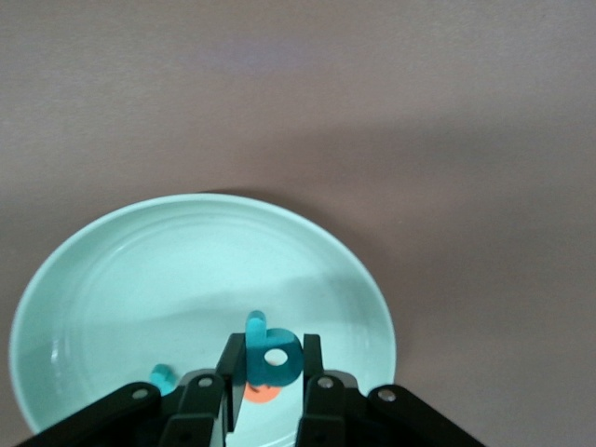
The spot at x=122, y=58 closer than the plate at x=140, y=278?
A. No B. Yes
B. Yes
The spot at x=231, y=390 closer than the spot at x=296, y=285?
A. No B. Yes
B. Yes
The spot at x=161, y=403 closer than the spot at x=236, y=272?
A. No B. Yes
B. Yes
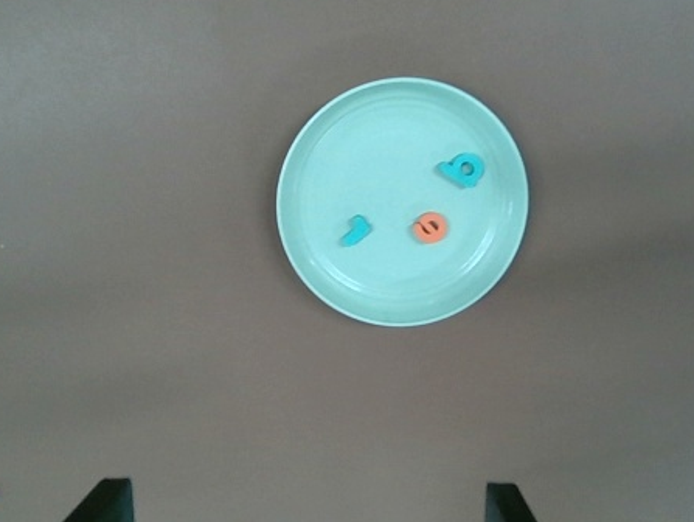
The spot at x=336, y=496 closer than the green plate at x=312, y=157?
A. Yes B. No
B. No
